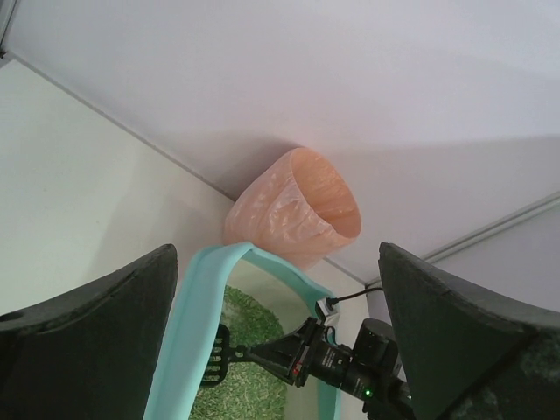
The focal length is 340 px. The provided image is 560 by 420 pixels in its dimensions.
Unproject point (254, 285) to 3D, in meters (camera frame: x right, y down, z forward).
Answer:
(-0.060, 0.158, 0.718)

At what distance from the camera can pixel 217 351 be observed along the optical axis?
56.8cm

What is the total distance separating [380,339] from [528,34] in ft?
2.01

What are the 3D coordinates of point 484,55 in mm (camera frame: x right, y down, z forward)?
(389, -299, 650)

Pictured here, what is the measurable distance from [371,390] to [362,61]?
58.1 centimetres

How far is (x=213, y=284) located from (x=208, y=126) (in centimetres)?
39.3

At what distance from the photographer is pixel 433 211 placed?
3.135 ft

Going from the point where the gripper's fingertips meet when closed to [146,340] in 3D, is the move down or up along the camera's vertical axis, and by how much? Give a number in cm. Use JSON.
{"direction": "down", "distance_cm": 2.6}

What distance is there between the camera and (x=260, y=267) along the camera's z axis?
0.67 m

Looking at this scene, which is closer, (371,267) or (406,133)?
(406,133)

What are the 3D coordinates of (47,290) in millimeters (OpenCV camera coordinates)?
(-336, 115, 481)

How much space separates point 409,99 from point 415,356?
0.71 meters

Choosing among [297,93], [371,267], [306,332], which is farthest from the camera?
[371,267]

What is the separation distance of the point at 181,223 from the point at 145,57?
337 millimetres

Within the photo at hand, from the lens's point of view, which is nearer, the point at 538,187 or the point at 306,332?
the point at 306,332

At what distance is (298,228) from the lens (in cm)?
64.7

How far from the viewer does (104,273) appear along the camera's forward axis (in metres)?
0.55

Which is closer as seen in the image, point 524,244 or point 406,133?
point 406,133

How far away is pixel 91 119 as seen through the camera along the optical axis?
697mm

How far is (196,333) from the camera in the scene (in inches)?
18.49

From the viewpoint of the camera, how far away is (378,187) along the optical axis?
2.933 feet

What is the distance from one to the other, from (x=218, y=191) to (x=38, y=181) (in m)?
0.40

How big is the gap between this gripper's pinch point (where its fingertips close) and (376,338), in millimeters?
414

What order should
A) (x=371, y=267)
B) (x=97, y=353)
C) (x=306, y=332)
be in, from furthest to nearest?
(x=371, y=267) → (x=306, y=332) → (x=97, y=353)

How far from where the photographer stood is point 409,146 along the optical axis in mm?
800

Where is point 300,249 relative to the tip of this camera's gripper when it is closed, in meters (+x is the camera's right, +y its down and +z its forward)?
(0.038, 0.059, 0.531)

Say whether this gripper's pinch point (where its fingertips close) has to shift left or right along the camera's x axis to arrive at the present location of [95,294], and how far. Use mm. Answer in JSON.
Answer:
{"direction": "left", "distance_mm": 48}
